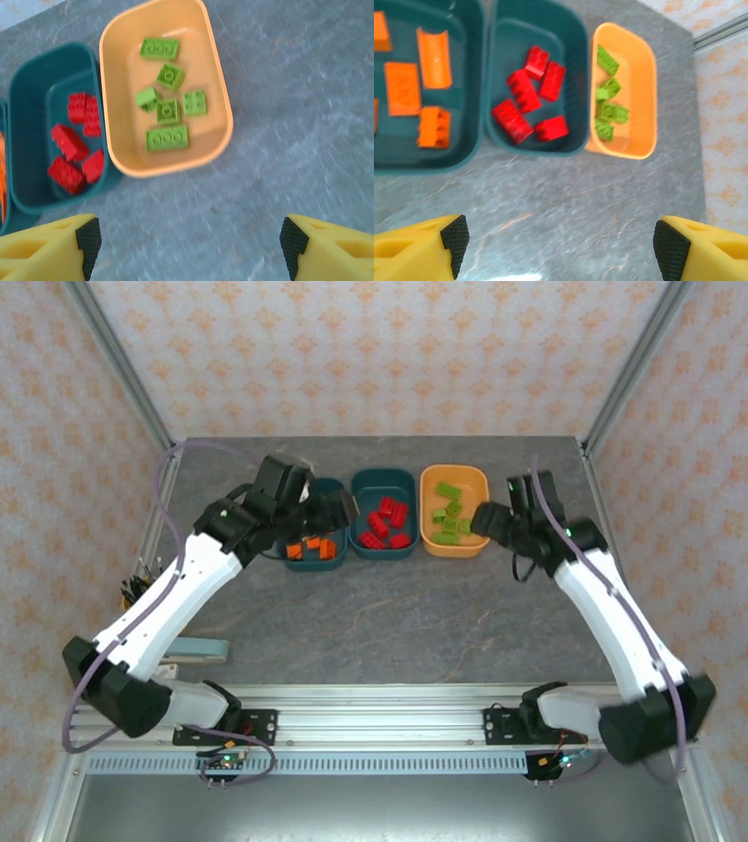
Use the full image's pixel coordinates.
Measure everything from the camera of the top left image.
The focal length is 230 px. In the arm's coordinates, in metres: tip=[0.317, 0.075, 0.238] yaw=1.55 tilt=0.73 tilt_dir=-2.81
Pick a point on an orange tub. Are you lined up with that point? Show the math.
Orange tub: at (225, 105)
Where the gripper would land if it went straight down: (239, 201)
Error right in the image ≈ -0.006 m
Error up in the image ≈ 0.110 m
Image right, in the arm's axes = (cos(yaw), sin(yaw)) = (cos(1.55), sin(1.55)) = (0.021, 1.000)
Image up, in the arm's axes = (-sin(yaw), cos(yaw)) = (-1.000, 0.021)
Move = error right · image right + error up · image up = -0.006 · (0.021, 1.000) + 0.110 · (-1.000, 0.021) = (-0.110, -0.004) m
Goal = tip + move = (0.317, 0.075) + (-0.110, -0.004) = (0.207, 0.071) m
Length of the move = √((-0.110)² + (-0.004)²) = 0.110 m
Lined up (within 0.02 m)? 0.110 ≥ 0.02, so no
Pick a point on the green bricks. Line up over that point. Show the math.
Green bricks: at (168, 111)
Where the gripper would land if it went straight down: (239, 201)
Error right in the image ≈ -0.095 m
Error up in the image ≈ 0.125 m
Image right, in the arm's axes = (cos(yaw), sin(yaw)) = (cos(1.55), sin(1.55)) = (0.021, 1.000)
Image up, in the arm's axes = (-sin(yaw), cos(yaw)) = (-1.000, 0.021)
Move = error right · image right + error up · image up = -0.095 · (0.021, 1.000) + 0.125 · (-1.000, 0.021) = (-0.127, -0.092) m
Goal = tip + move = (0.317, 0.075) + (-0.127, -0.092) = (0.190, -0.017) m
Length of the move = √((-0.127)² + (-0.092)²) = 0.157 m
Lined up to begin with (within 0.02 m)? 0.157 ≥ 0.02, so no
